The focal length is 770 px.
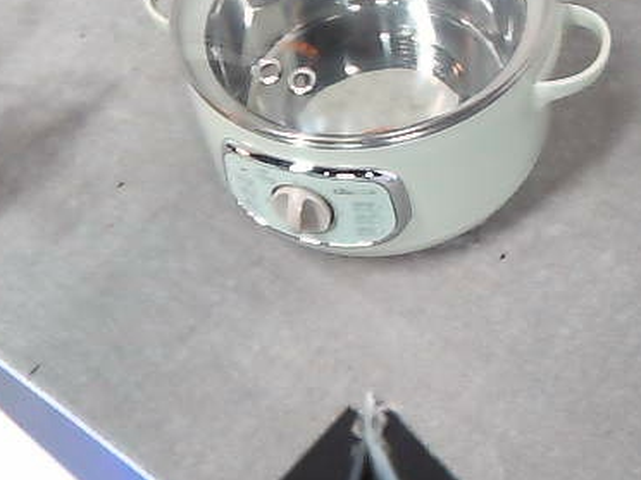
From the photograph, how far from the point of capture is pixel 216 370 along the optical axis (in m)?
0.52

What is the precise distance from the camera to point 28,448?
0.51 metres

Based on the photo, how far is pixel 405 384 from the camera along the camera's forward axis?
49.1cm

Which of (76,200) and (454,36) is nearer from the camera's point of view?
(454,36)

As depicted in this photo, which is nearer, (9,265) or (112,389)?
(112,389)

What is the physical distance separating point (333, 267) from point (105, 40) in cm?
31.7

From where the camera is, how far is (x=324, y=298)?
534 millimetres

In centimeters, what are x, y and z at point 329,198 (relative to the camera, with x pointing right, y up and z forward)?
(0.6, 2.4, 45.9)

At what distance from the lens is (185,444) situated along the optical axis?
1.619ft

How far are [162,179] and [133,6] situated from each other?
0.666ft

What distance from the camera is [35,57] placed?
0.71 m

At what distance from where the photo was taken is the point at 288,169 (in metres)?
0.45

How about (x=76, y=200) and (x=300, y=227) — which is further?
(x=76, y=200)

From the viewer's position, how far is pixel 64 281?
57.5 centimetres

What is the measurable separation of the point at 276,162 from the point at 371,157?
2.23 inches

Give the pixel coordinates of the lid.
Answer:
(367, 9)

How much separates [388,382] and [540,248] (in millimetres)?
142

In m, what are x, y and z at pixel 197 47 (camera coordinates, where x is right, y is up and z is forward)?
(-0.076, 0.121, 0.500)
